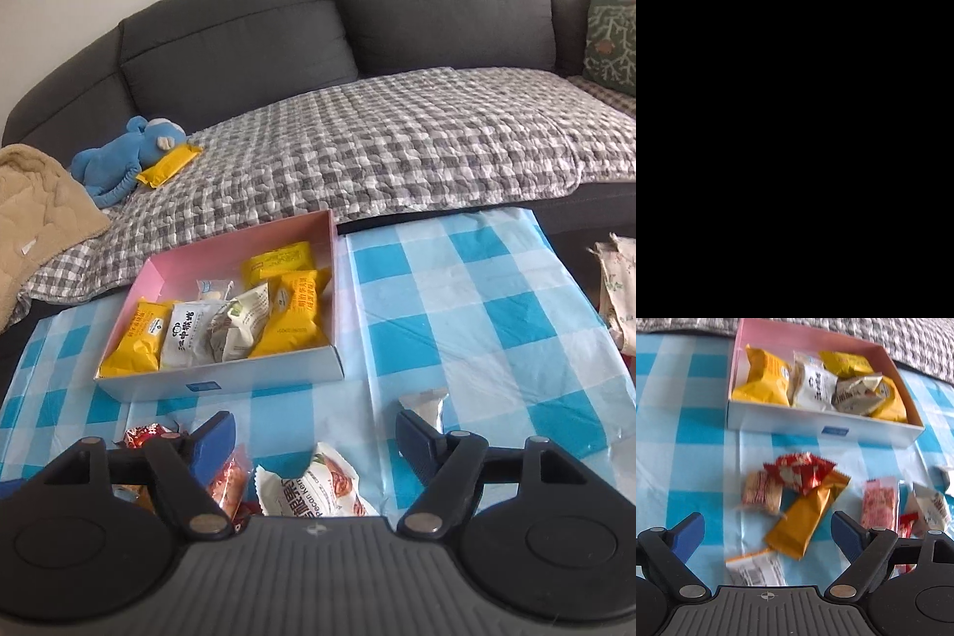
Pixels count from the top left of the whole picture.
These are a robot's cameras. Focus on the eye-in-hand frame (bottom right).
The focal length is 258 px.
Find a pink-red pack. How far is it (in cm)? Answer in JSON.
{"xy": [878, 506], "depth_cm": 22.7}
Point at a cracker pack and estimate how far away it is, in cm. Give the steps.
Pixel: (763, 495)
Endpoints: (743, 487), (782, 494)
Size in pixels = sqrt((782 - 743)^2 + (494 - 487)^2) = 40 px
Physical size ≈ 3.7 cm
Distance = focal length * physical size / size in pixels = 258 * 3.7 / 40 = 23.9 cm
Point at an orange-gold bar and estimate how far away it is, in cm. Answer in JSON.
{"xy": [809, 516], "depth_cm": 23.6}
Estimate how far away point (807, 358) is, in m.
0.34
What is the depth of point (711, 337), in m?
0.39
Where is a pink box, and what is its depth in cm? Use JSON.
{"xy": [823, 423], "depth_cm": 27.9}
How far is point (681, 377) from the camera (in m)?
0.33
